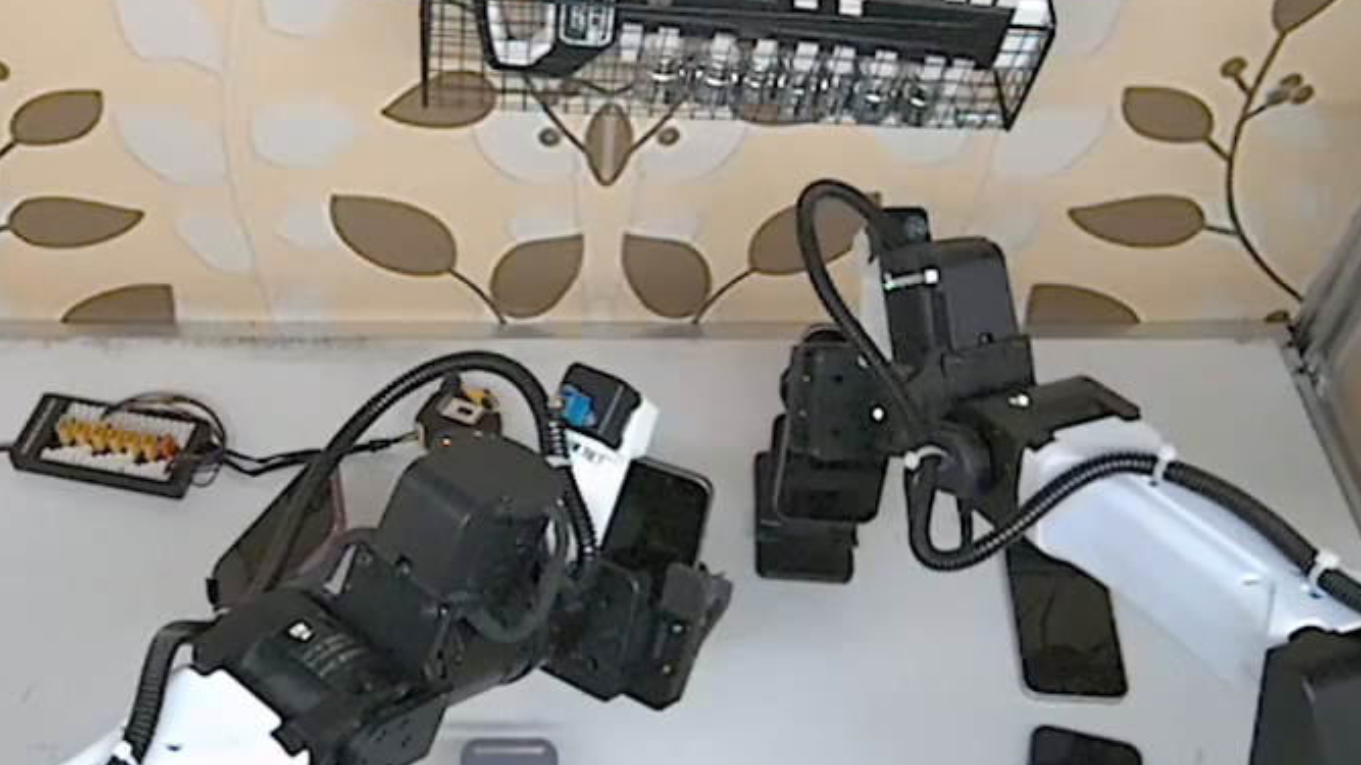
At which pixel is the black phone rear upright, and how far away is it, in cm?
(790, 437), 92.1 cm
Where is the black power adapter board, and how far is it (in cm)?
(154, 441), 113.5 cm
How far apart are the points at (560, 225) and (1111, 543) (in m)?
0.620
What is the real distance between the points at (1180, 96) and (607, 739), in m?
0.625
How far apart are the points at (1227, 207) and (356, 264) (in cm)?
68.8
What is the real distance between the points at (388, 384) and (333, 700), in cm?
20.9
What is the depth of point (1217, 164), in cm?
114.2
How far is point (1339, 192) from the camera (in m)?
1.161
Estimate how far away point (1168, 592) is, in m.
0.623
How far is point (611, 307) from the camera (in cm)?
125.2
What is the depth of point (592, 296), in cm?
124.7
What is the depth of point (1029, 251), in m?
1.204
